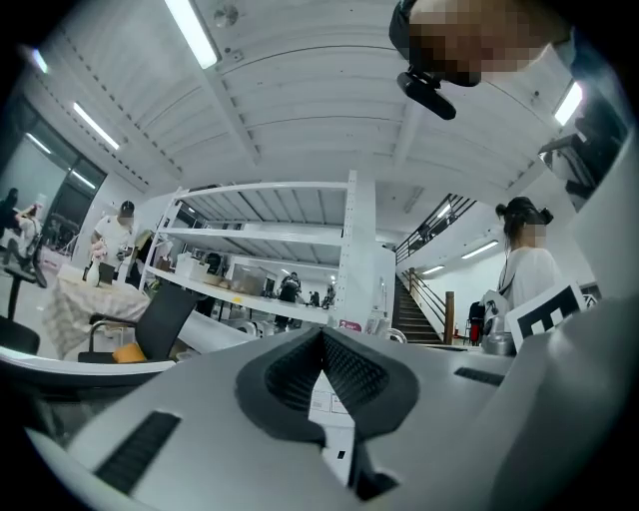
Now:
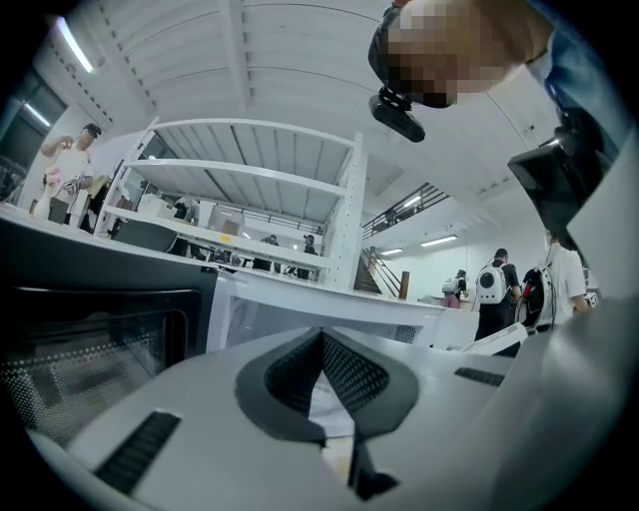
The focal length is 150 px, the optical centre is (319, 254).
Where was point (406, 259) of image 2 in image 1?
[450, 276]
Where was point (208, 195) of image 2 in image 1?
[233, 251]
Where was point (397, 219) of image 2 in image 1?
[432, 233]
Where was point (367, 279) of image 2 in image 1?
[409, 305]
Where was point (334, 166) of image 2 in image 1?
[338, 206]
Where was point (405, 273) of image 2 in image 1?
[449, 294]
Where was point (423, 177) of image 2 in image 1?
[444, 188]
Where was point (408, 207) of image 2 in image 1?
[441, 218]
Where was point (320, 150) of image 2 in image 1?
[320, 197]
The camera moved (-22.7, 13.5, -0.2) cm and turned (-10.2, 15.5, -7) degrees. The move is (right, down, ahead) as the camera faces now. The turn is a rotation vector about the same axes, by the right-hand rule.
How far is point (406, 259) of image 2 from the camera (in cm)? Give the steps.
Same point in image 1: (450, 276)
Lens distortion: too large to triangulate
Depth ≈ 488.6 cm
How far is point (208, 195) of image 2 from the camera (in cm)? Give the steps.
Same point in image 1: (233, 251)
Lens distortion: too large to triangulate
Depth ≈ 113.3 cm
